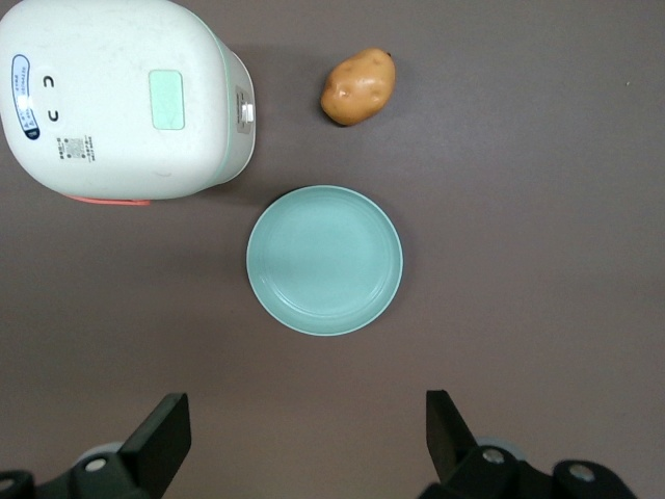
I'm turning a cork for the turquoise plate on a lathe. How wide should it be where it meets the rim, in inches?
7.2 in
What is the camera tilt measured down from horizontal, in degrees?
77 degrees
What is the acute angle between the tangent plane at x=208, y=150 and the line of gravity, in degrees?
39 degrees
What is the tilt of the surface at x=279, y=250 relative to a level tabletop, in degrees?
8 degrees
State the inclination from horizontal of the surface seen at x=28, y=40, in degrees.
6 degrees
